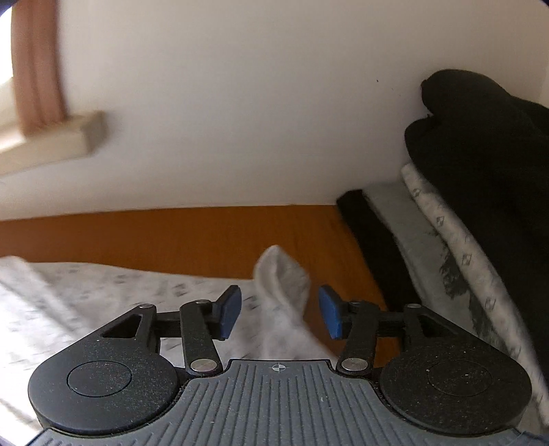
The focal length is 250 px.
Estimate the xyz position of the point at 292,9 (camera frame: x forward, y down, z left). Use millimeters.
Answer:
(128, -145, -10)

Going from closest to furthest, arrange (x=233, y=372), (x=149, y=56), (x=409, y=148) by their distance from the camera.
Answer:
(x=233, y=372)
(x=149, y=56)
(x=409, y=148)

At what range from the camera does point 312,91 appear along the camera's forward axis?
6.72 inches

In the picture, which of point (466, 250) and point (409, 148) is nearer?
point (466, 250)

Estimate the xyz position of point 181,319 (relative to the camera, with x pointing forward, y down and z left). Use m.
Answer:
(0.078, 0.031, 0.032)

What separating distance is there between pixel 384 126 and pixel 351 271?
125mm

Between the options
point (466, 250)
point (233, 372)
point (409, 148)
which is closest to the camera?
point (233, 372)

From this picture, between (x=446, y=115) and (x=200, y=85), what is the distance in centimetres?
19.6

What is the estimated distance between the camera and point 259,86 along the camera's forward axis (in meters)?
0.164

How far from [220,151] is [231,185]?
33mm

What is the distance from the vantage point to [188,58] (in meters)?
0.142

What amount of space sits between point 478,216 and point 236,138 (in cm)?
19.6

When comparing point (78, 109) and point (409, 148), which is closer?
point (78, 109)

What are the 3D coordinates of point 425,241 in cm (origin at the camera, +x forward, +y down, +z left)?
(19.5, 1.3, -12.6)

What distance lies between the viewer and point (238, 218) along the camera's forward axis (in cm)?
23.4

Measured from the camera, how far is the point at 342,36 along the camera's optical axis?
143 millimetres

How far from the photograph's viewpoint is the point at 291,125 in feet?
0.615

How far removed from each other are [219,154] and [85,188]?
134mm

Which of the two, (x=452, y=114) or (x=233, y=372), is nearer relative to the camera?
(x=233, y=372)

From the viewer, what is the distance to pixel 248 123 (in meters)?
0.182

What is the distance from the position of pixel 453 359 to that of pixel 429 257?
153 millimetres

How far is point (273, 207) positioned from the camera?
0.247 metres

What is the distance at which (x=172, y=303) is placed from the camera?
14.4 cm
